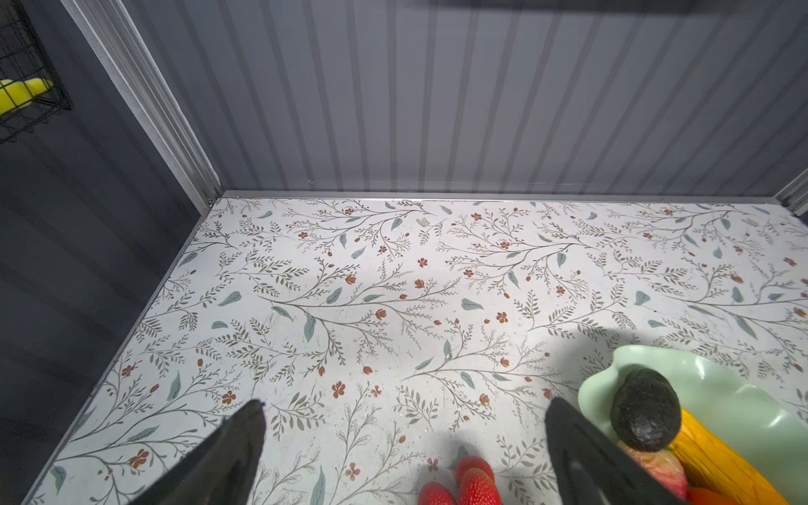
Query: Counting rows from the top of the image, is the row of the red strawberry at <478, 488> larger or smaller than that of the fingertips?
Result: larger
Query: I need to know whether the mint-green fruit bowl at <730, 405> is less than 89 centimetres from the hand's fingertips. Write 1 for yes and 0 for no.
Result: 1
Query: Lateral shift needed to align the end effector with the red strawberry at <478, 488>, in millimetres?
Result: right 63
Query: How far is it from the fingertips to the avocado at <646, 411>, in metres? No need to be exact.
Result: 0.28
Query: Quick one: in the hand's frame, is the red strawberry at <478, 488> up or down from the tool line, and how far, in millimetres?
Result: down 180
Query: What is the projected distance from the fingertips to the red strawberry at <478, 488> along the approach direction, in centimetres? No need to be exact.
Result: 7
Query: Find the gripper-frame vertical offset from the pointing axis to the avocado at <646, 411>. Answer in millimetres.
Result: down 143
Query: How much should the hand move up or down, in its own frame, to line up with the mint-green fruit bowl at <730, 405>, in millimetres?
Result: down 175
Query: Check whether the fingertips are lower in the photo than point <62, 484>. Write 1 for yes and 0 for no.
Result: 0
